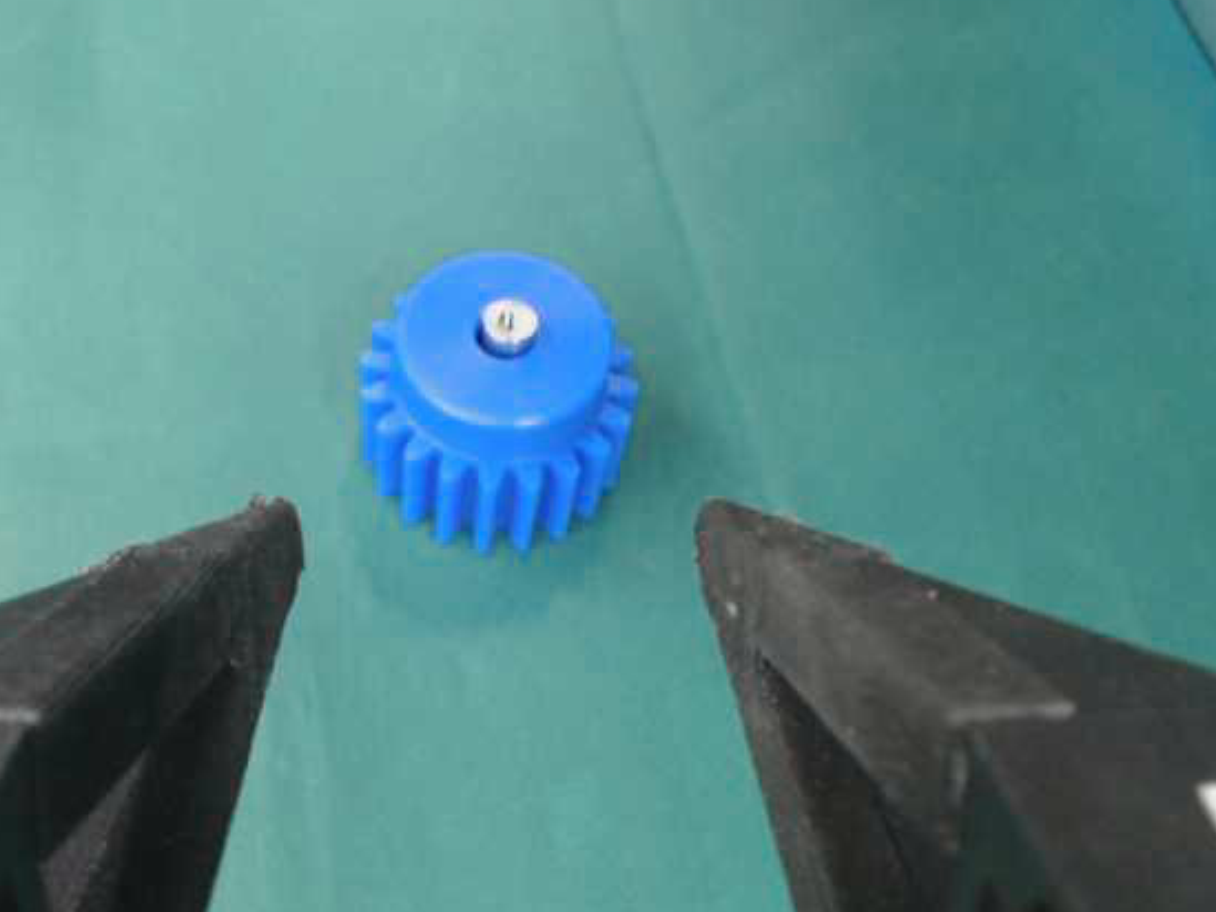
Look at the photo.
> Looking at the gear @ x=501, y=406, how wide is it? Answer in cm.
6.3cm
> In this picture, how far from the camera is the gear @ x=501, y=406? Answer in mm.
310mm
